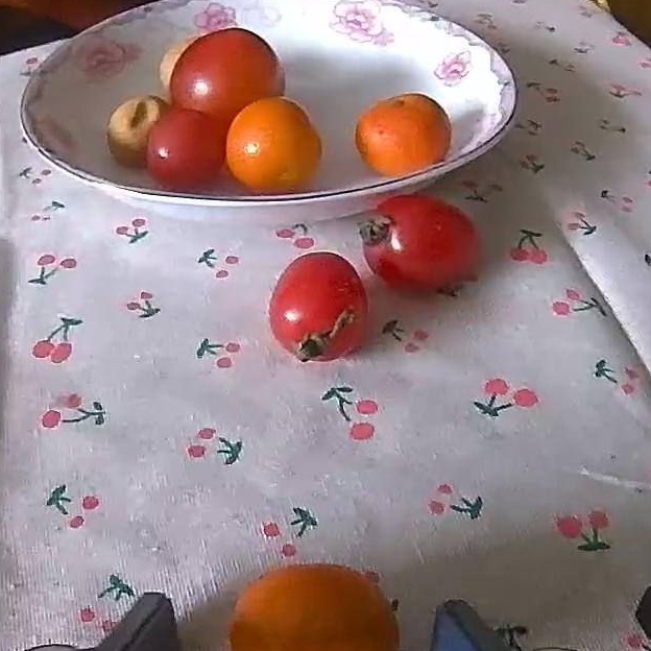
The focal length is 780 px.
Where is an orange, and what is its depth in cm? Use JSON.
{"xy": [313, 640], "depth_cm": 13.3}
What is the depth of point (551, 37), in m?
0.358
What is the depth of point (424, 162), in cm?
24.3
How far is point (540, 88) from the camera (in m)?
0.323
